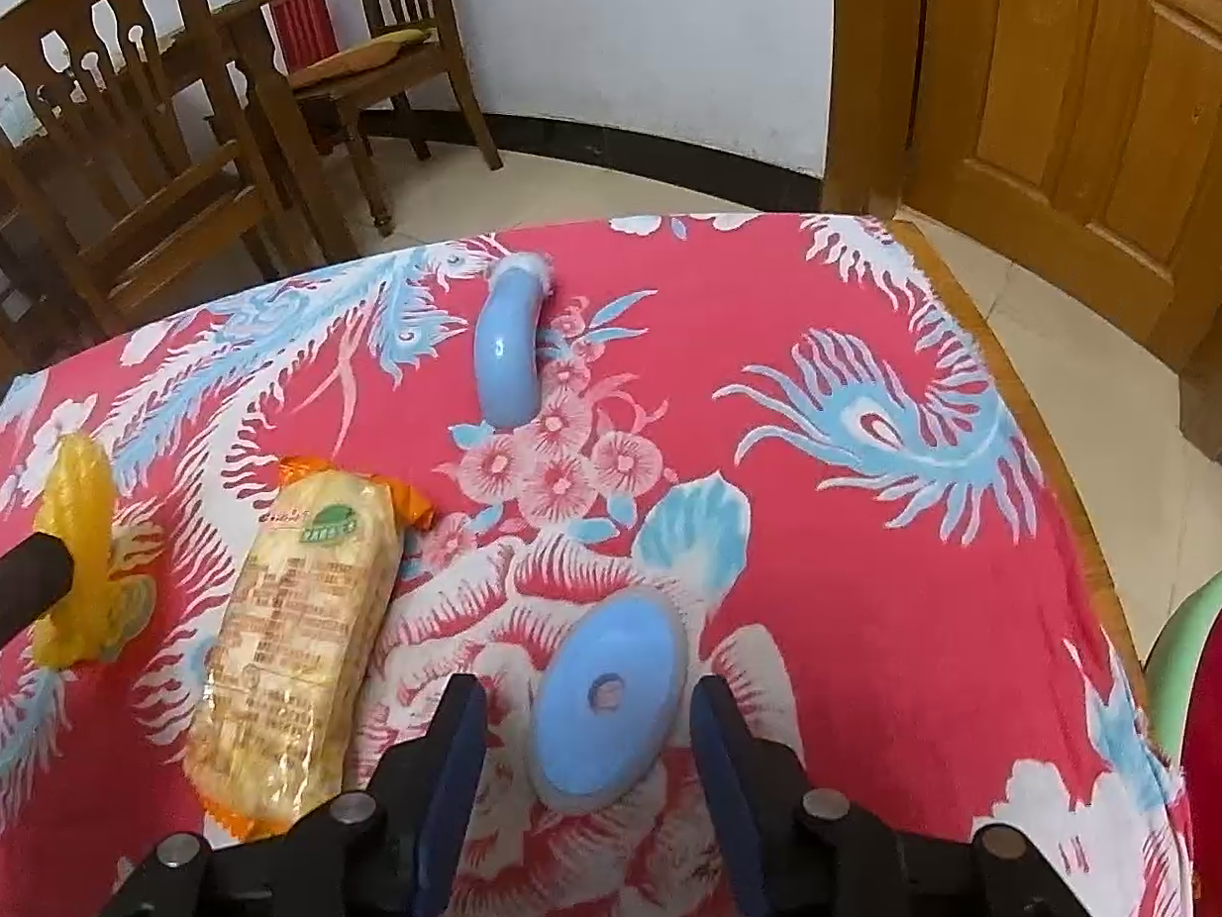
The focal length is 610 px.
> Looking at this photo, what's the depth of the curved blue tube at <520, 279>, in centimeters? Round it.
19 centimeters
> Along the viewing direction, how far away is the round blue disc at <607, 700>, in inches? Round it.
5 inches
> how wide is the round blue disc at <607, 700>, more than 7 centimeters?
no
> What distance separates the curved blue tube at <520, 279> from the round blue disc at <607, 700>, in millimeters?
135 millimeters
